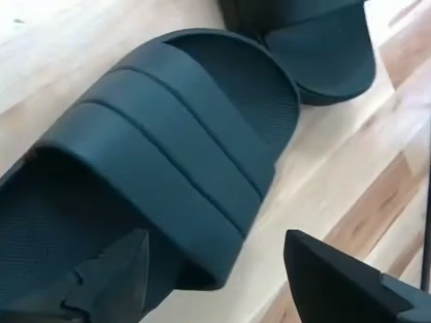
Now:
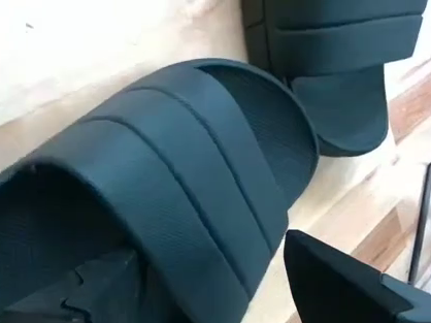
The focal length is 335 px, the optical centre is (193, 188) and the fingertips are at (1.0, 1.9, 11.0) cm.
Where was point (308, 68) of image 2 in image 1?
[280, 20]
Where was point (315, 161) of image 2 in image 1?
[297, 111]
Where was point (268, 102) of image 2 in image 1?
[243, 62]
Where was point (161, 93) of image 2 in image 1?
[135, 72]
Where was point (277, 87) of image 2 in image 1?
[251, 46]
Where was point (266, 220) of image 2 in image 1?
[254, 174]
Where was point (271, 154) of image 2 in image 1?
[254, 111]
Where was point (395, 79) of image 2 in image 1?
[386, 22]
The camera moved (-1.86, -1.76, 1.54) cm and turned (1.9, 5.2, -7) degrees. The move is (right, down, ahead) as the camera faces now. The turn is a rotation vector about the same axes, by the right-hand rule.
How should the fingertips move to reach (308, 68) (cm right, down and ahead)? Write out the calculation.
Same point in image 1: (280, 20)
Lens distortion: small
Without the rotation = (280, 20) rotated by (-1.9, -5.2, 7) degrees = (265, 47)
Parallax in x = 265 - 308 = -43 px
Pixels from centre = 265 - 193 = 72 px
Depth = (focal length * move right - pixels from centre * move ahead) / parallax = (335 * (-1.86) - 72 * 1.54) / (-43) = (-623.1 - 110.88) / (-43) = -733.98 / (-43) = 17.1 cm
Right of the camera = (x - centre x) * depth / focal length = (308 - 193) * 17.1 / 335 = 5.9 cm
Down from the camera = (y - centre y) * depth / focal length = (68 - 188) * 17.1 / 335 = -6.1 cm
From the fingertips = (right, down, depth) - fingertips = (5.9, -6.1, 17.1) - (1.0, 1.9, 11.0) = (4.9, -8.0, 6.1) cm
Would closing now pinch that exact spot? no
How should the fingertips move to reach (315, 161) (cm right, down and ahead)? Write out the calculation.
Same point in image 1: (297, 111)
Lens distortion: small
Without the rotation = (297, 111) rotated by (-1.9, -5.2, 7) degrees = (272, 135)
Parallax in x = 272 - 315 = -43 px
Pixels from centre = 272 - 193 = 79 px
Depth = (focal length * move right - pixels from centre * move ahead) / parallax = (335 * (-1.86) - 79 * 1.54) / (-43) = (-623.1 - 121.66) / (-43) = -744.76 / (-43) = 17.3 cm
Right of the camera = (x - centre x) * depth / focal length = (315 - 193) * 17.3 / 335 = 6.3 cm
Down from the camera = (y - centre y) * depth / focal length = (161 - 188) * 17.3 / 335 = -1.4 cm
From the fingertips = (right, down, depth) - fingertips = (6.3, -1.4, 17.3) - (1.0, 1.9, 11.0) = (5.3, -3.3, 6.3) cm
Would closing now pinch that exact spot? no
